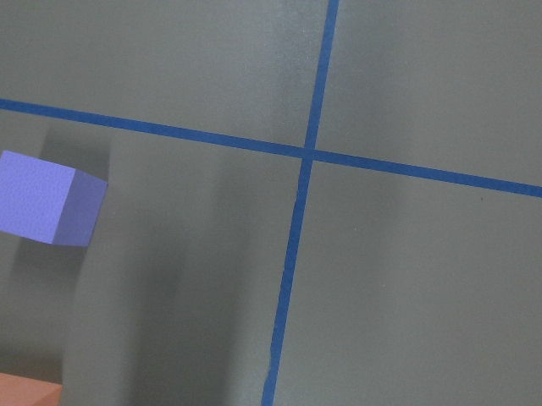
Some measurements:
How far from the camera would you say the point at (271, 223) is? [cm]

35.5

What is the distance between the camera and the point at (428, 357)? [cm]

34.1

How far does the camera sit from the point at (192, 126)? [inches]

14.4

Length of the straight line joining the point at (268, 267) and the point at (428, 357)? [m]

0.160

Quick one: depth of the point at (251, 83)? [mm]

371

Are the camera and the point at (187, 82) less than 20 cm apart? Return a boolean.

False

